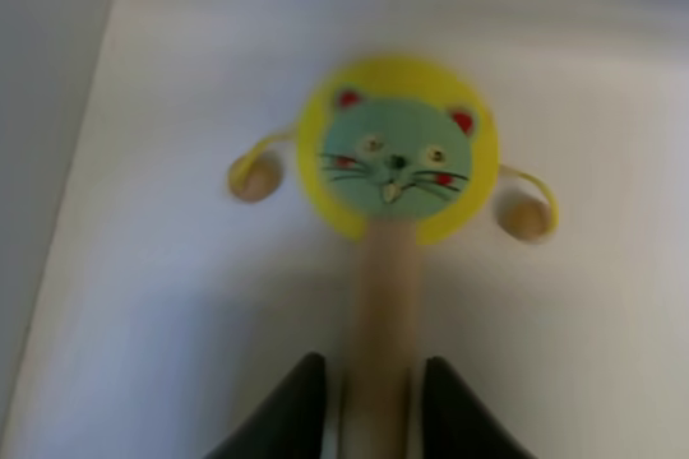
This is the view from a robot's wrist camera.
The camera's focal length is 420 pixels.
Distance between end-effector fingertips and the rattle drum at pixel (397, 153) in cm? No need to be exact. Spell it out.
Five centimetres
Estimate the distance between the fingertips and the small bead at pixel (254, 180). Answer in cm. No need to be exact. Spell it out.
Five centimetres
